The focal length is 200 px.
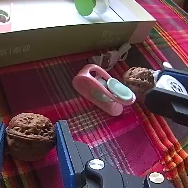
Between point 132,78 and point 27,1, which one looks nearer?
point 132,78

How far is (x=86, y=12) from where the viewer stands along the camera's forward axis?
22.5cm

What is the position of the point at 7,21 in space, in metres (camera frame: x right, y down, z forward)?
(-0.077, -0.067, 0.162)

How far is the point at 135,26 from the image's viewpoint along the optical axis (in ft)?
0.67

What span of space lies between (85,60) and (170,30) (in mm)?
204

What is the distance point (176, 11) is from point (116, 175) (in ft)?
1.40

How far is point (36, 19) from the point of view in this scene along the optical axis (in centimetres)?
19.7

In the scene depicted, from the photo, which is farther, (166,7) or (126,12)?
(166,7)

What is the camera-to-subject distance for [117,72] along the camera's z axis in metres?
0.20

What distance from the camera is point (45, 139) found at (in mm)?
104

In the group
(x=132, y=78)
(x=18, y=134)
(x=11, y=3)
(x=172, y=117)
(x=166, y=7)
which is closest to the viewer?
(x=18, y=134)

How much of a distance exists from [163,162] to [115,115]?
0.192ft

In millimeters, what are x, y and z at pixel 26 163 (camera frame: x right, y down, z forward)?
(-39, 44, 114)

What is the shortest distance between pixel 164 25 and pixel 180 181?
0.25 metres

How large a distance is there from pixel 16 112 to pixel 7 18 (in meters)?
0.09

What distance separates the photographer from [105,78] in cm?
15.9

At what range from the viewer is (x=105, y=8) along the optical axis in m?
0.23

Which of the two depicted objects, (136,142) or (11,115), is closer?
(11,115)

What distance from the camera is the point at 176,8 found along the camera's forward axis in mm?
418

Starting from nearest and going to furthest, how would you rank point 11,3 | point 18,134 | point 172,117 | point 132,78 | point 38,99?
point 18,134 < point 172,117 < point 38,99 < point 132,78 < point 11,3

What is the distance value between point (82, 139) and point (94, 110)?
0.03 m

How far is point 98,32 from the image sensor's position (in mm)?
177

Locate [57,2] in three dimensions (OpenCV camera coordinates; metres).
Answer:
(-0.041, -0.116, 0.234)
